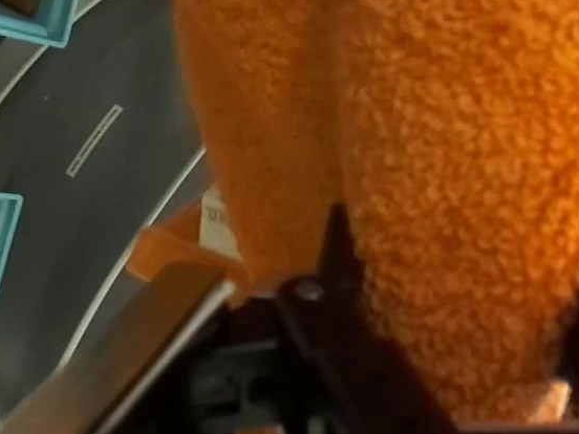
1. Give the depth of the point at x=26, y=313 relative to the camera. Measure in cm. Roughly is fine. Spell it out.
sixty centimetres
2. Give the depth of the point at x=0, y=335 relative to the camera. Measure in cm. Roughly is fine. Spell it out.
sixty centimetres
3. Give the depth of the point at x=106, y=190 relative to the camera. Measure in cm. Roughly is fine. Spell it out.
fifty-nine centimetres
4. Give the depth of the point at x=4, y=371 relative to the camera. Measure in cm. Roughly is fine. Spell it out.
sixty-one centimetres
